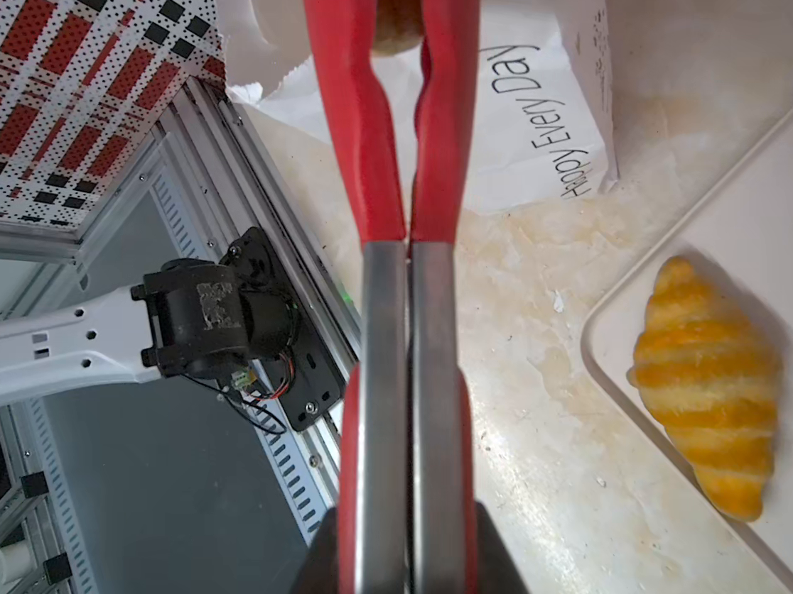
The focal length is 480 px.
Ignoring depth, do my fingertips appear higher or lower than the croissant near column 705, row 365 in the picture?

lower

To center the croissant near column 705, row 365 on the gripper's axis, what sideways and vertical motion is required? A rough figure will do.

18 centimetres right / 9 centimetres down

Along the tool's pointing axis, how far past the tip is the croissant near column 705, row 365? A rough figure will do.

17 centimetres

